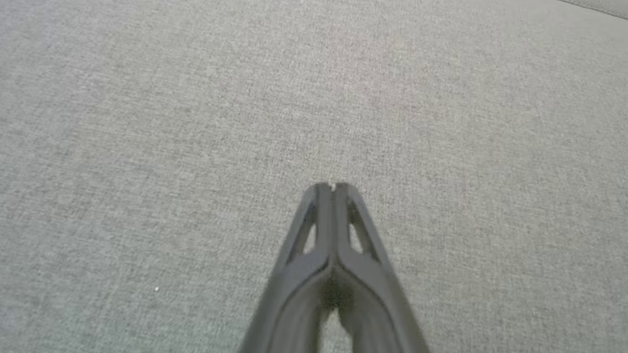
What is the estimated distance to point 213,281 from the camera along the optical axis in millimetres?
151

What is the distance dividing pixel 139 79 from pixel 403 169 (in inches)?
5.06

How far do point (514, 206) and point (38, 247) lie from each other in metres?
0.19

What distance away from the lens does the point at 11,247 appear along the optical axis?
14.8cm

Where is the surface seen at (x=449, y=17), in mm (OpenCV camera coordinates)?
(97, -115, 305)

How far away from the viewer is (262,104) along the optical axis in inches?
8.07

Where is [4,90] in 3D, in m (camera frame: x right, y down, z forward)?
(-0.132, -0.037, 0.186)

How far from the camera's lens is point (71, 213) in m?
0.16

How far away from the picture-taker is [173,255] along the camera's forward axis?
155 mm

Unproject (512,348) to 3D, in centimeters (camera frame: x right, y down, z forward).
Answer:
(7.1, 6.1, 15.4)

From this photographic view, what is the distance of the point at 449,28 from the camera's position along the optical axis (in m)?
0.29

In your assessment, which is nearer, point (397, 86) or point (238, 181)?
point (238, 181)

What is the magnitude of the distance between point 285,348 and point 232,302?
0.09 m

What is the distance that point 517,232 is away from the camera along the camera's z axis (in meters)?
0.18

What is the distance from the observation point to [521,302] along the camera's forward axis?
0.540ft

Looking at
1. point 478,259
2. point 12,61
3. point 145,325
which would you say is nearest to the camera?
point 145,325

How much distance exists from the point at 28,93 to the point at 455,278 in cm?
19.3

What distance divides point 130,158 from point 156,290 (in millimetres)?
57

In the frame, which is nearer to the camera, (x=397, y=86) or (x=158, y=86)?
(x=158, y=86)

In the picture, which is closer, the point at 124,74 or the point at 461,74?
the point at 124,74

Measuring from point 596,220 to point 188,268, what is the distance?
17.8 cm

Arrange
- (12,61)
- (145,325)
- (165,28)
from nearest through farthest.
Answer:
(145,325) → (12,61) → (165,28)

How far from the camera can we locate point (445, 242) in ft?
0.57
